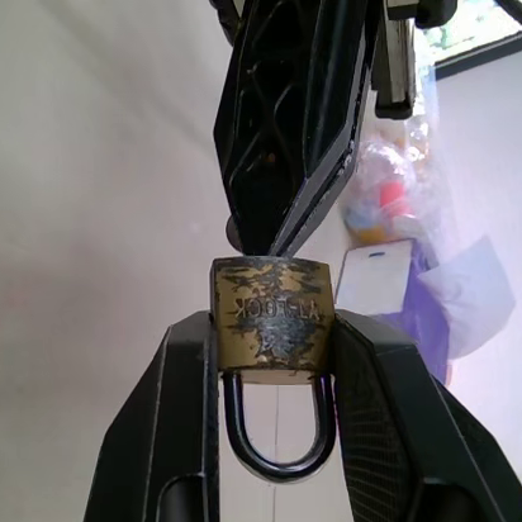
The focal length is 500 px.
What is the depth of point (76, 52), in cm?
19.1
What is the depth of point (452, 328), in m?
0.405
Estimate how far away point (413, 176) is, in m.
0.430
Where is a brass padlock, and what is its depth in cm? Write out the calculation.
Pixel: (271, 303)
Opposite edges: (273, 257), (273, 479)
Size in pixels = 479 - 257 = 222 px
Physical size ~ 4.0 cm
Depth = focal length * physical size / size in pixels = 500 * 4.0 / 222 = 9.0 cm
